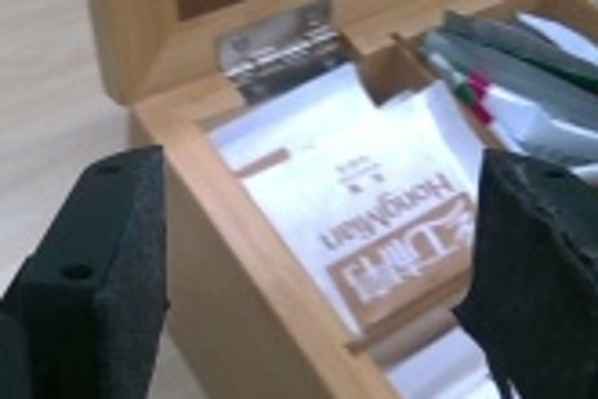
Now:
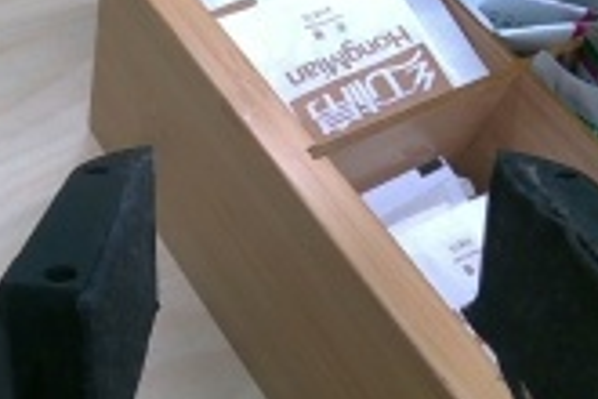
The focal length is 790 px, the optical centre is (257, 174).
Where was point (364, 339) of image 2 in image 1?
out of view
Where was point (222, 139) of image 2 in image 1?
[257, 321]
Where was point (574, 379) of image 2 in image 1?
on the gripper
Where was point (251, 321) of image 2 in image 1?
out of view
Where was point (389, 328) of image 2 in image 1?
out of view
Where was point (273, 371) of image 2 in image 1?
out of view
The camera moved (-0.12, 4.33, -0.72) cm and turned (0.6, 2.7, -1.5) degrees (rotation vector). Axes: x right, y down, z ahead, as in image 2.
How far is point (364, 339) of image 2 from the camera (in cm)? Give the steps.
In image 1: out of view, so can't triangulate
Estimated depth ≈ 16.3 cm
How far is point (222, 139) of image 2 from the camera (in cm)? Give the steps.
In image 1: (257, 321)
Lens distortion: small
Corrected for the turn = (257, 321) rotated by (-0.6, -2.7, 1.5) degrees = (216, 329)
Disparity in y = 329 - 139 = 190 px
Pixels from centre = 329 - 174 = 155 px
Depth = (focal length × move down - pixels from centre × move ahead) / disparity = (790 × 4.33 - 155 × (-0.72)) / 190 = (3420.7 - (-111.6)) / 190 = 3532.3 / 190 = 18.6 cm
